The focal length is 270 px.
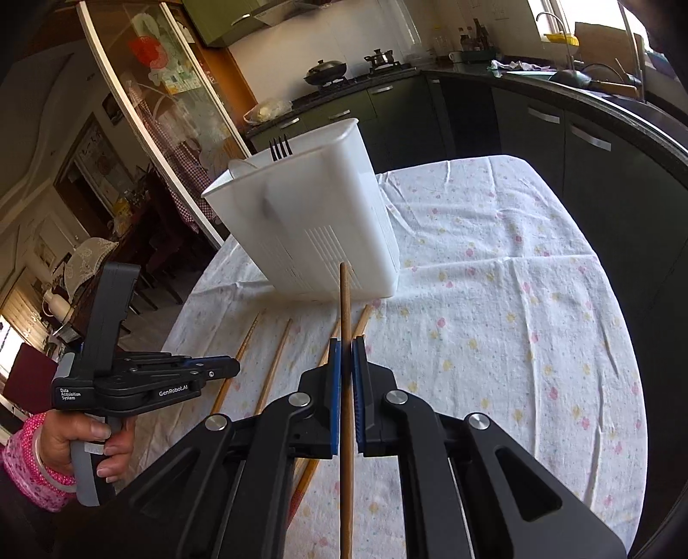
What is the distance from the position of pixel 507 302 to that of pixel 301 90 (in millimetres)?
2310

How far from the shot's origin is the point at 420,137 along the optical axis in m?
1.59

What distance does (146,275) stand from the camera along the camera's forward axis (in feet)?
7.83

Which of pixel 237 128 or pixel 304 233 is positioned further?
pixel 237 128

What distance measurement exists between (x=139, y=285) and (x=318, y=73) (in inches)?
110.70

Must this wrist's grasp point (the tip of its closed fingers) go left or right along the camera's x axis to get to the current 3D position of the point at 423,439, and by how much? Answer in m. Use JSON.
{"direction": "right", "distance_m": 0.020}

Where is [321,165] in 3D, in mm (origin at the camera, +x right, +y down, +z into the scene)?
(-13, -76, 158)

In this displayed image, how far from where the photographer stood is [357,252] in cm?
21.5

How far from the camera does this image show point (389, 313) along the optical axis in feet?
0.80

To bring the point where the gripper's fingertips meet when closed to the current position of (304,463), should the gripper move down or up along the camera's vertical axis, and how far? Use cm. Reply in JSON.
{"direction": "down", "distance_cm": 10.5}

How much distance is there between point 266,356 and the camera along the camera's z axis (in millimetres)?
266

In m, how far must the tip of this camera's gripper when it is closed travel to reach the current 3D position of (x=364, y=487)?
0.11

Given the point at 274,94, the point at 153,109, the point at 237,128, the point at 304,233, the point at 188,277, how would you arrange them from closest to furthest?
the point at 304,233, the point at 153,109, the point at 237,128, the point at 274,94, the point at 188,277

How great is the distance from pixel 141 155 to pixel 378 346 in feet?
10.48

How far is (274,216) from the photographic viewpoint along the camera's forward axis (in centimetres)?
20.4

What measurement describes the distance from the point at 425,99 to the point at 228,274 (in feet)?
5.61

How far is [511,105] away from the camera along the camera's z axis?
56.4 centimetres

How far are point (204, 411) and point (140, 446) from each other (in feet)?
0.48

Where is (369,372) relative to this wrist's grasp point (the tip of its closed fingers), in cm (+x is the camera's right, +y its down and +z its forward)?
(0.9, -0.5, -3.7)

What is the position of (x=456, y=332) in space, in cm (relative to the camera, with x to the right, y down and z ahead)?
(9.5, 4.0, 20.3)

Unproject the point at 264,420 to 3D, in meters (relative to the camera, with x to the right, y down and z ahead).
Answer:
(-0.022, 0.039, 0.066)

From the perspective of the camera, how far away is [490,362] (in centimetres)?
17.4

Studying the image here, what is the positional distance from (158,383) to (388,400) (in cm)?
15.7

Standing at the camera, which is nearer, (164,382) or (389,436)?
(389,436)

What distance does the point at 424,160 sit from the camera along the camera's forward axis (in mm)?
1724

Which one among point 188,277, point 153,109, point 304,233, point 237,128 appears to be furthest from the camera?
point 188,277

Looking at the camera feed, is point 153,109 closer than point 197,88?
Yes
